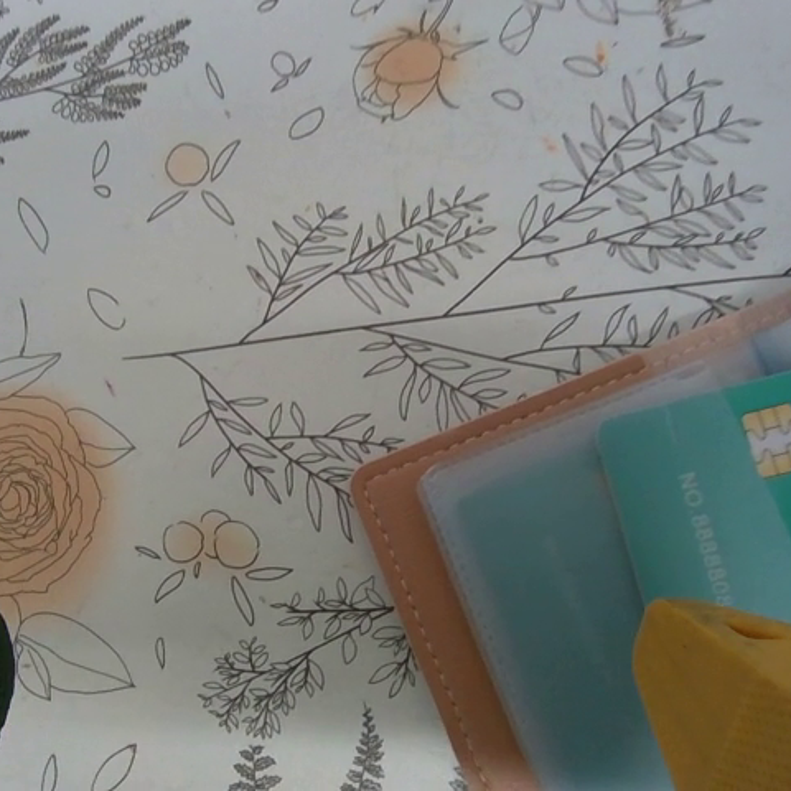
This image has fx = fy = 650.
**How far is the fingertip position from the teal credit card at (722, 478)? In centimetres, please. Digits only.**
7.4

**Need depth of the card holder at (463, 592) from the camera. In centimetres, please. Digits only.**
11.9

**does the gripper need to shift right to line up with the card holder at (463, 592)
Answer yes or no.**
yes

